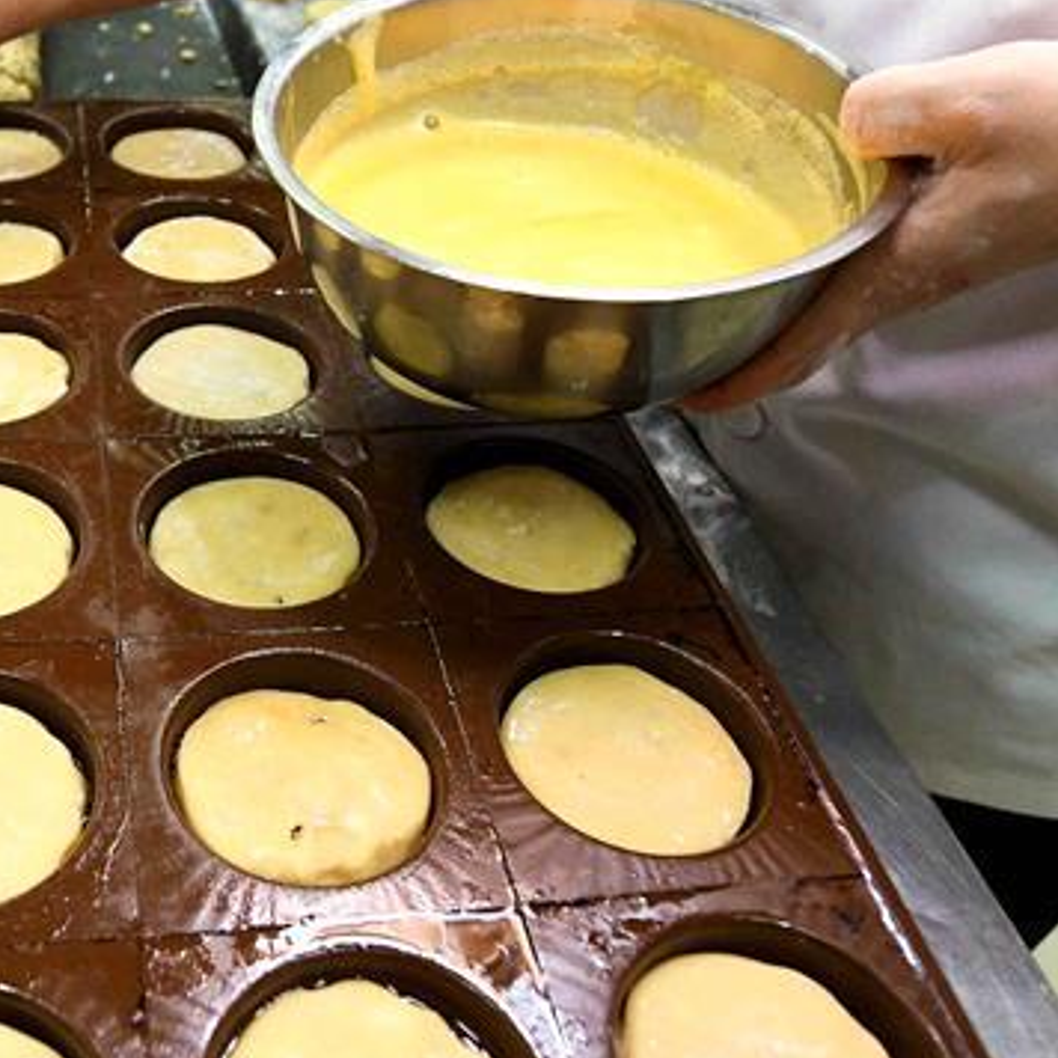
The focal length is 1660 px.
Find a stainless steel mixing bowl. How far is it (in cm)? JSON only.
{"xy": [533, 316], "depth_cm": 51.1}
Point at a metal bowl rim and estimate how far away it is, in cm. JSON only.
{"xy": [545, 289], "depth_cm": 50.1}
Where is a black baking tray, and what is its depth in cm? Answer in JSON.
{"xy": [63, 69], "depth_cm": 107.8}
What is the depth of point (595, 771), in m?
0.603
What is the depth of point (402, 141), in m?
0.653
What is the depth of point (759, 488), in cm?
76.1
